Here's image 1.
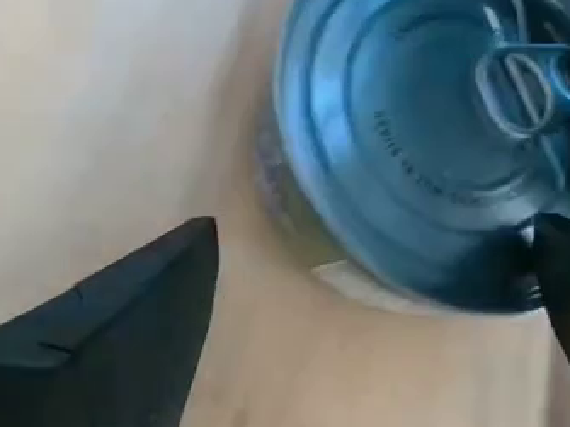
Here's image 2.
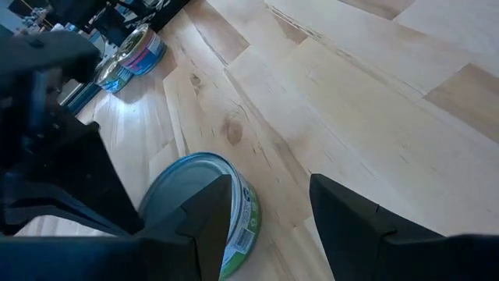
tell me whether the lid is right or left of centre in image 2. left
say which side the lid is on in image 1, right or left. right
